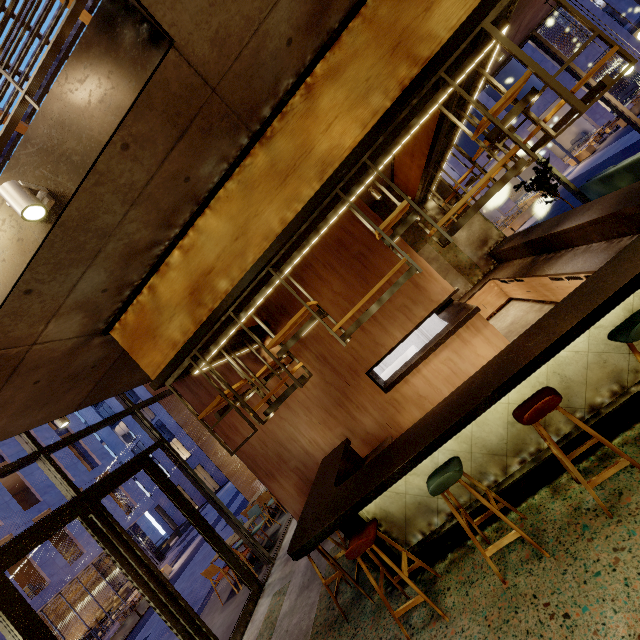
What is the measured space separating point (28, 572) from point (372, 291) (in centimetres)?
3320

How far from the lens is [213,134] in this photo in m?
2.92

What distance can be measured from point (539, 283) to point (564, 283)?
0.85 meters

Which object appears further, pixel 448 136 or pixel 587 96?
pixel 448 136

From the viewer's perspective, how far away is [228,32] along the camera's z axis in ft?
7.57

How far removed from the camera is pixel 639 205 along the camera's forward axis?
3.56 metres

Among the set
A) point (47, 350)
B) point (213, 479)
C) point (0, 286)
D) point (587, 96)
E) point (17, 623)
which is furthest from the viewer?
point (213, 479)

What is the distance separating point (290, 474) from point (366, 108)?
642 centimetres

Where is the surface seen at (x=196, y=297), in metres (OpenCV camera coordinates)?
(-1.44, -0.26, 3.73)

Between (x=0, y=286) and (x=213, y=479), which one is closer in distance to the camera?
(x=0, y=286)

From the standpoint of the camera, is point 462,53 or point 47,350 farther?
point 47,350

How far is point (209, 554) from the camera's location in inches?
570

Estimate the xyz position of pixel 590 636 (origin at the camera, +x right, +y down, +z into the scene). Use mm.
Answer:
(1734, 2028, 2051)

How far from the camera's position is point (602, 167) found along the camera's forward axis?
46.7ft

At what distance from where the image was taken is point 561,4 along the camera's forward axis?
2770mm

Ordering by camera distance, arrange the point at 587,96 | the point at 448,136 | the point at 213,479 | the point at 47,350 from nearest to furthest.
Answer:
the point at 587,96 < the point at 47,350 < the point at 448,136 < the point at 213,479

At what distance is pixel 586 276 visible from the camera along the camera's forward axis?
4.39 metres

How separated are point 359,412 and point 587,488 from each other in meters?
3.93

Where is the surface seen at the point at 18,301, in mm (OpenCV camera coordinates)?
(-2554, -157, 2711)

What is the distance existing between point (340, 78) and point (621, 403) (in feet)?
13.4

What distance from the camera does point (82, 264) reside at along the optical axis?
2.93 m

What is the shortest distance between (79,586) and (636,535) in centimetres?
3426

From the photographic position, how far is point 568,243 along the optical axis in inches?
211
